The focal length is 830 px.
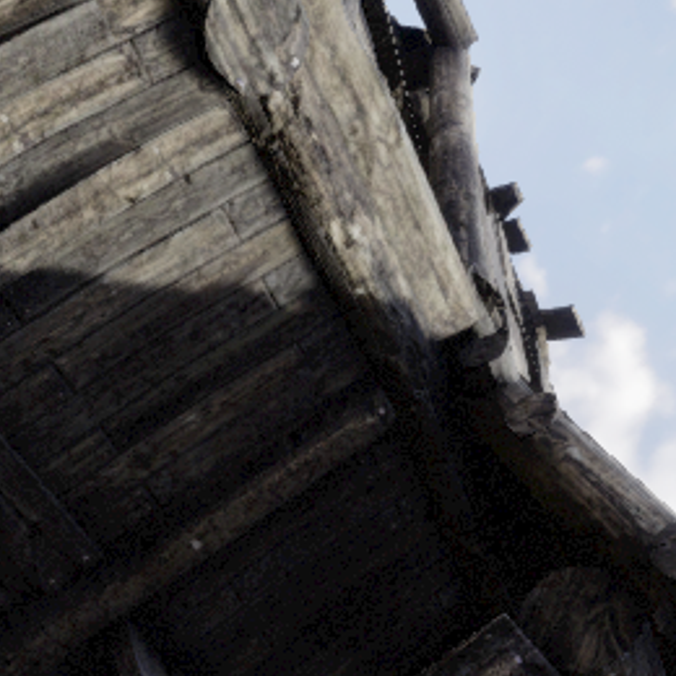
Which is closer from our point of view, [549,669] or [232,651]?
[549,669]

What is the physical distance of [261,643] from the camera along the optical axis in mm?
5528

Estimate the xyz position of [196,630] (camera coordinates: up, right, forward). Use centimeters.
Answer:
(-194, -95, 525)

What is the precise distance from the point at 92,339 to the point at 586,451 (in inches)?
106

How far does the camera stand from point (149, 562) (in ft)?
16.0

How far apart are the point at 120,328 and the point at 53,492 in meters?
1.04

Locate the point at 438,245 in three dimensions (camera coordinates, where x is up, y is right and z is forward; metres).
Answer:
(0.54, 0.59, 5.38)

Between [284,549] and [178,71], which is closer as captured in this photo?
[178,71]

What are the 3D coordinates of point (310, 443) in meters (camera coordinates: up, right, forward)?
(-0.68, -0.19, 5.22)

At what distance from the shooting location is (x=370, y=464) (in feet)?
18.3

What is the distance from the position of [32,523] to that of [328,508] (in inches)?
77.3

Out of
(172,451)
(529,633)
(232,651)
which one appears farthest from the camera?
(232,651)

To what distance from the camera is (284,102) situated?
4540 mm

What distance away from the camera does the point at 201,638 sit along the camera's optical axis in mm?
5284

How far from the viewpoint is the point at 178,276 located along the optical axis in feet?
15.2

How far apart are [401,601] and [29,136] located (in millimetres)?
4063

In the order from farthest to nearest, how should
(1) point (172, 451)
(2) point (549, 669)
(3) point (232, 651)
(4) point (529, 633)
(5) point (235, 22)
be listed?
(3) point (232, 651), (1) point (172, 451), (5) point (235, 22), (4) point (529, 633), (2) point (549, 669)

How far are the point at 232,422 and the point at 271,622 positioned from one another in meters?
1.54

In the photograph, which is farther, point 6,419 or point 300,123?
point 300,123

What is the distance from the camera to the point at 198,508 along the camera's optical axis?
197 inches

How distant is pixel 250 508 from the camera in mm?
5094

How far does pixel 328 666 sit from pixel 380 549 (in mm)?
974

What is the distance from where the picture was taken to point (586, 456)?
4408 mm
